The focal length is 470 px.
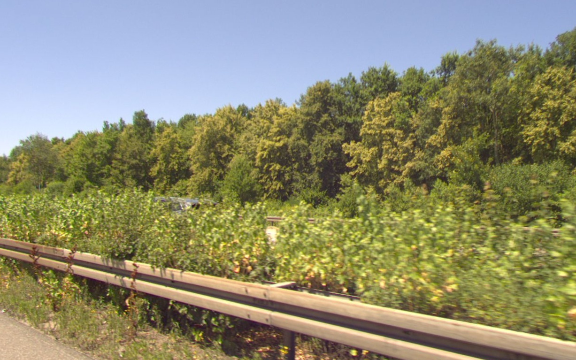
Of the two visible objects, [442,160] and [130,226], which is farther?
[442,160]

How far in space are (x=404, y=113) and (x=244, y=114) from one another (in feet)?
90.6

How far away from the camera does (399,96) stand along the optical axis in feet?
149

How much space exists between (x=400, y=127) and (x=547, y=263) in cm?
4022

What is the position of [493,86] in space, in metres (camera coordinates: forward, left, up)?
(35.33, -15.82, 6.98)

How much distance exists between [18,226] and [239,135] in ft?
171

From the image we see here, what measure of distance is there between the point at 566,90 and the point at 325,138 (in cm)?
2271

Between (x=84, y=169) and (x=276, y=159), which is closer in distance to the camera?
(x=276, y=159)

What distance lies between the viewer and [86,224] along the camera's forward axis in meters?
6.99

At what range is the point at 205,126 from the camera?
60102 millimetres

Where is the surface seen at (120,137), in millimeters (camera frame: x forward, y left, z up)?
(81202, 28357, 6943)

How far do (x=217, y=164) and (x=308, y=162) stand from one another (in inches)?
633

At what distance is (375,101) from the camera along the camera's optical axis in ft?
158

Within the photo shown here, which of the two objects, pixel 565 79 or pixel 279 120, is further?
pixel 279 120

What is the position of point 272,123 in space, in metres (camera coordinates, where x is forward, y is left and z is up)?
(56.06, 1.78, 6.53)

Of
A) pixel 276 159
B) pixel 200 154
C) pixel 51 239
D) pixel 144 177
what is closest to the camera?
pixel 51 239

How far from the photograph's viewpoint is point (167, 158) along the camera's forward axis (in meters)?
69.4

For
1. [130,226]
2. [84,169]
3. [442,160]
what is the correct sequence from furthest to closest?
[84,169], [442,160], [130,226]

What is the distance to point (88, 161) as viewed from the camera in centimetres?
7043

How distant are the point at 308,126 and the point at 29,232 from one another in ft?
141

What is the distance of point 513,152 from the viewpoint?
36415 millimetres

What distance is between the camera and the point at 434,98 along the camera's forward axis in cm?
4374

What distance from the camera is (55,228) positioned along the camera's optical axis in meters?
7.37
